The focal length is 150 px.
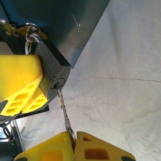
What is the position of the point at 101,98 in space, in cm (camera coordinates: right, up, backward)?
(2.4, -2.0, -17.4)

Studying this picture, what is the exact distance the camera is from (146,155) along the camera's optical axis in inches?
4.76

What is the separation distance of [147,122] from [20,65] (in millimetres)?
108

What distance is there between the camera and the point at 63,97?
248 millimetres

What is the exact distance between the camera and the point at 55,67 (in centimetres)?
9.1

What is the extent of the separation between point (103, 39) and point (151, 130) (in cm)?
11.5

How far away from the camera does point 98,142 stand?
0.076 metres

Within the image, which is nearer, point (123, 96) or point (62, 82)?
point (62, 82)

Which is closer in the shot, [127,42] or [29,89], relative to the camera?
[29,89]

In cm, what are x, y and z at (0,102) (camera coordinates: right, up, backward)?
(-5.2, -1.4, -9.4)

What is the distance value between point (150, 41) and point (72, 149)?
0.114m

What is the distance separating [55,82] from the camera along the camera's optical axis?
9.9 centimetres

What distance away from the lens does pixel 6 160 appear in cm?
40.0

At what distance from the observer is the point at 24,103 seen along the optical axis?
4.45 inches

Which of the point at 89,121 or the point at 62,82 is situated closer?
the point at 62,82

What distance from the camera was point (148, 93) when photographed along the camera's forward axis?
0.128m

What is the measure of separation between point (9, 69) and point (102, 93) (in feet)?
0.354

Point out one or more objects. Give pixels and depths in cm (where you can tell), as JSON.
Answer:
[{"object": "padlock", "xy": [53, 70], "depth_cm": 9.3}, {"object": "key", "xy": [64, 109]}]
